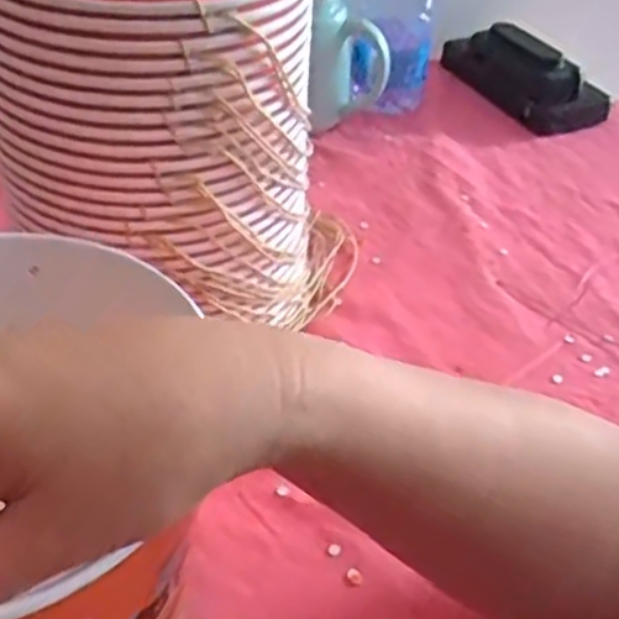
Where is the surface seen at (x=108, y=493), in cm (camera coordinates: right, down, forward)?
(-4.9, 4.5, 20.6)

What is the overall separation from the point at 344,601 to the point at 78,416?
0.205 metres

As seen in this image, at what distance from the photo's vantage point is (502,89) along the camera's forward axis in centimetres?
74.4

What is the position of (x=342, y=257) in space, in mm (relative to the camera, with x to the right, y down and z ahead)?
(21, -33, 543)

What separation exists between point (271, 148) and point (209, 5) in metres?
0.084

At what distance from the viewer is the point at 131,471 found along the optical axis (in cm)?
20.7

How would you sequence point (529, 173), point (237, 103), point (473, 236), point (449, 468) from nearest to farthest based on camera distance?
point (449, 468) < point (237, 103) < point (473, 236) < point (529, 173)

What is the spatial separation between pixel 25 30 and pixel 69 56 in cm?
2.1

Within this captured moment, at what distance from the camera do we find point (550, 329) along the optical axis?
1.677 ft

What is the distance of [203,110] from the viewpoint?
357mm

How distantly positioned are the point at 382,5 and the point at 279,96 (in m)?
0.355

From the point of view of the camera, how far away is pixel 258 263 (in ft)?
1.413

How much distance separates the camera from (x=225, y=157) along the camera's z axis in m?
0.376

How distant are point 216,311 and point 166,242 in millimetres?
53

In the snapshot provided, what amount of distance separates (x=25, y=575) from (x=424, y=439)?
115 mm

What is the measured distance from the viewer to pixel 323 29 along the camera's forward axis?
63.1cm

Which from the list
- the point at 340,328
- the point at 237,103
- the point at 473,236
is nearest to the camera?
the point at 237,103

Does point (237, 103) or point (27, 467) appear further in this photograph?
point (237, 103)

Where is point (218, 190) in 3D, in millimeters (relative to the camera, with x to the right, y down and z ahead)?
(-42, -55, 387)

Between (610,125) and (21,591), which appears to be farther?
(610,125)

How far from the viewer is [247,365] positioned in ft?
0.736

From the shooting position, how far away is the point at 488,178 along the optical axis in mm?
639

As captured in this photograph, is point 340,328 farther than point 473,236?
No
